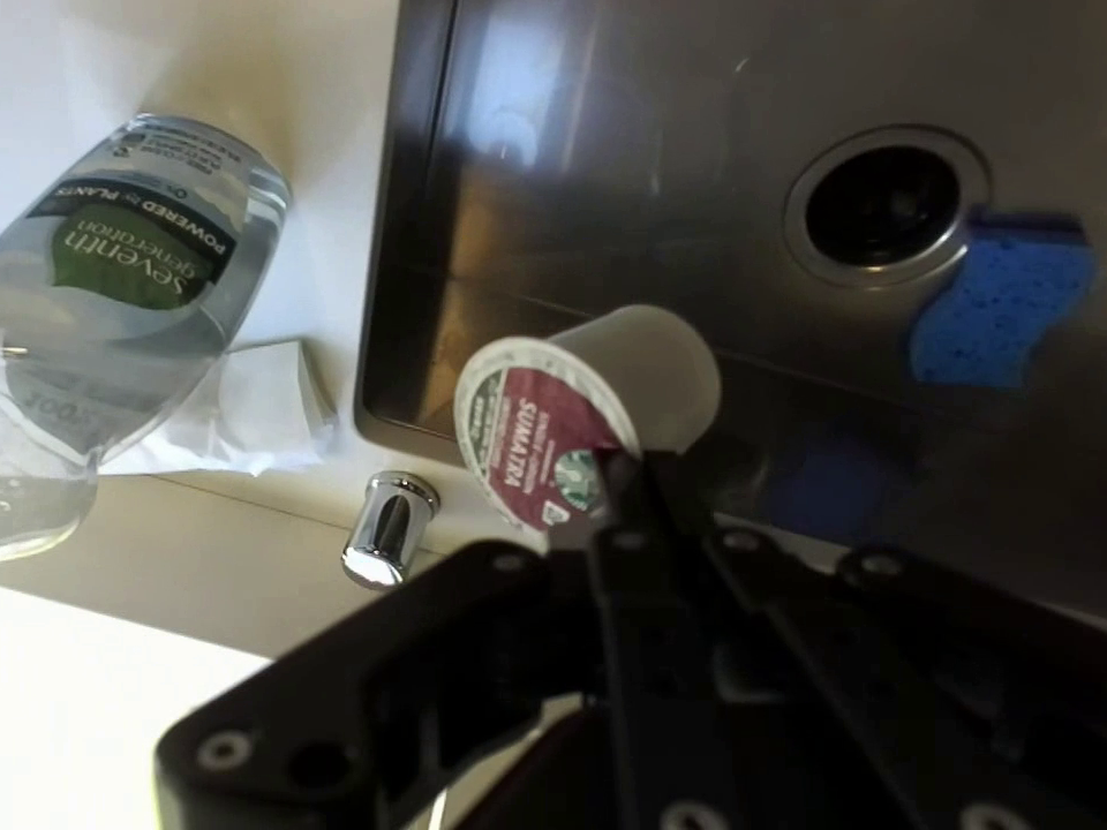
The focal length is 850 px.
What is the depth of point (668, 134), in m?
0.497
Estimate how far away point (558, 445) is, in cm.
17.6
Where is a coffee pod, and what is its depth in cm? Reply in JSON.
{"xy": [596, 397], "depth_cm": 16.9}
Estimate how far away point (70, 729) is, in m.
0.577
